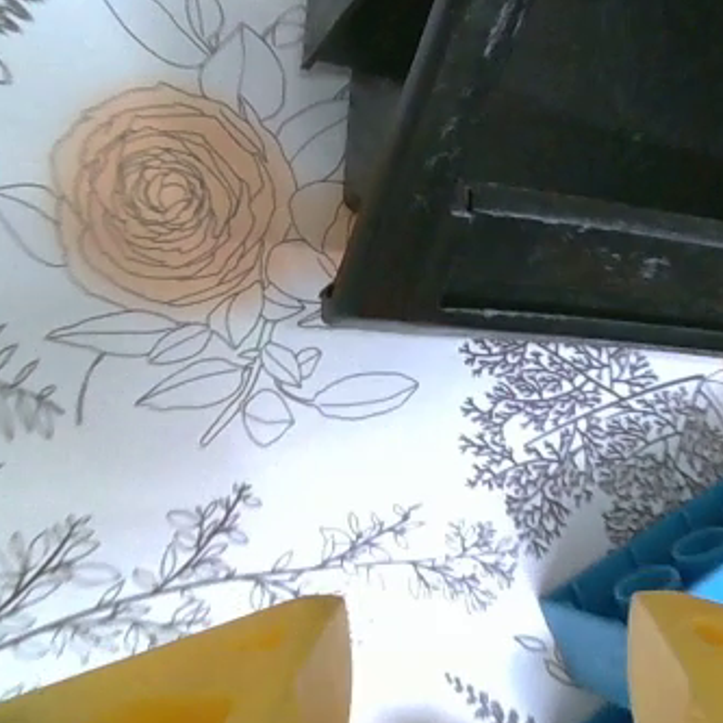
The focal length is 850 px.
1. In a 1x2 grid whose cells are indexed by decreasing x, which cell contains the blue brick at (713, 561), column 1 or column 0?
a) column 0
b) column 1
a
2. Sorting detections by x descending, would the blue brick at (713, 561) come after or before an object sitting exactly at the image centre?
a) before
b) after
a
